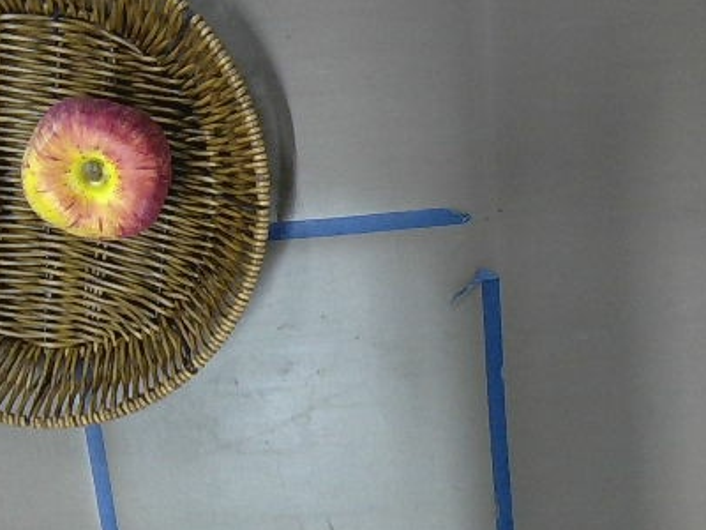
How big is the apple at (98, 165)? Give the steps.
Physical size ~ 6.6 cm
Opposite edges: (79, 236), (115, 103)
Size in pixels = sqrt((115 - 79)**2 + (236 - 103)**2) = 138 px
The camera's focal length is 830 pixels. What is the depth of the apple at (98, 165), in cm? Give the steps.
Depth = focal length * physical size / size in pixels = 830 * 6.6 / 138 = 39.7 cm
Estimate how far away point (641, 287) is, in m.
0.463
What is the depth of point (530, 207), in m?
0.453
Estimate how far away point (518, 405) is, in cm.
48.4
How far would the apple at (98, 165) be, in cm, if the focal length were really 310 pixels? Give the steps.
Depth = focal length * physical size / size in pixels = 310 * 6.6 / 138 = 14.8 cm
